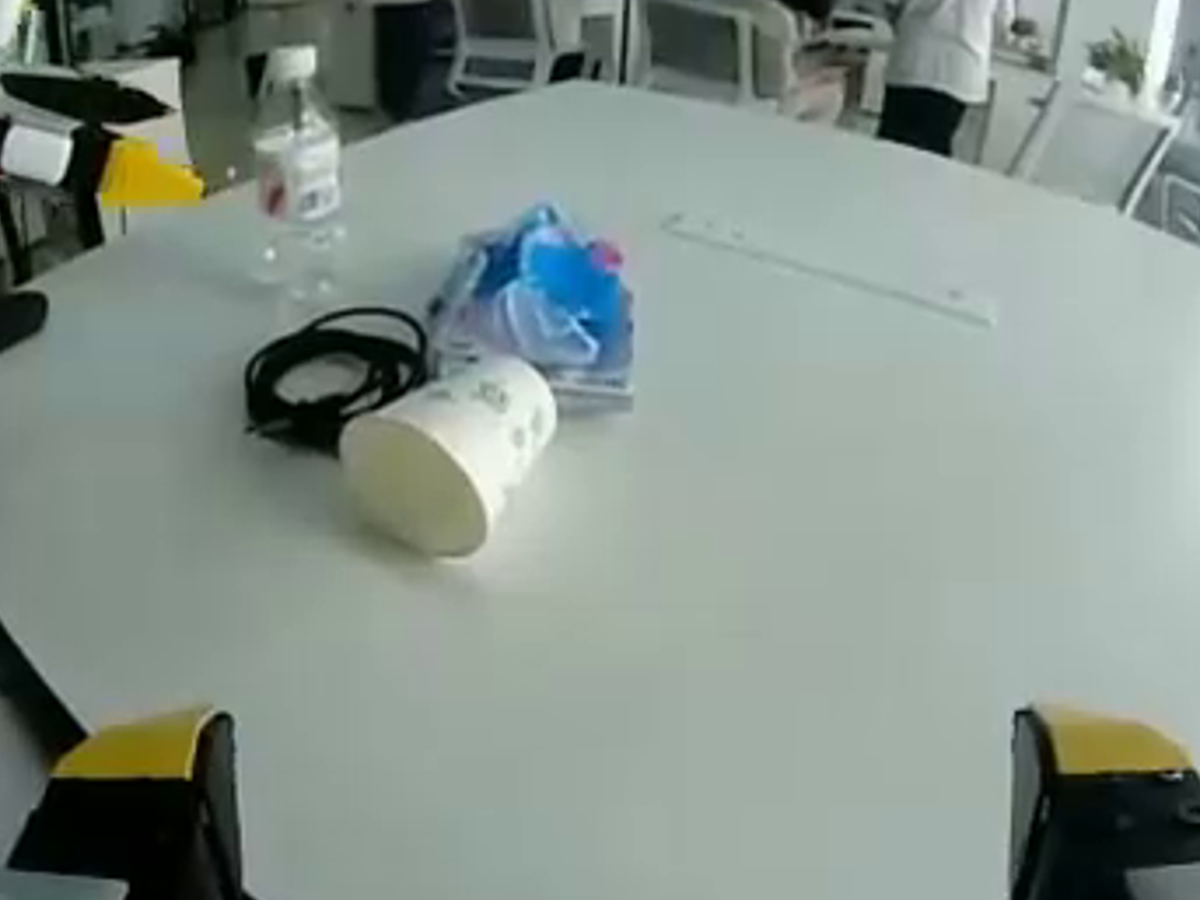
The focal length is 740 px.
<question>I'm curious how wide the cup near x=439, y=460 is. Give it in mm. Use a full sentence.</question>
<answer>The width across the cup near x=439, y=460 works out to 66 millimeters.</answer>
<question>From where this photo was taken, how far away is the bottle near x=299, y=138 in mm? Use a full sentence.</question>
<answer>The scene depth at the bottle near x=299, y=138 is 442 millimeters.</answer>
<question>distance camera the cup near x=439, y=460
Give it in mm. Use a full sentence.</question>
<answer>The cup near x=439, y=460 is at a depth of 283 millimeters.</answer>
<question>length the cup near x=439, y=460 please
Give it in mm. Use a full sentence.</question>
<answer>The object referred to as the cup near x=439, y=460 is roughly 97 millimeters long.</answer>
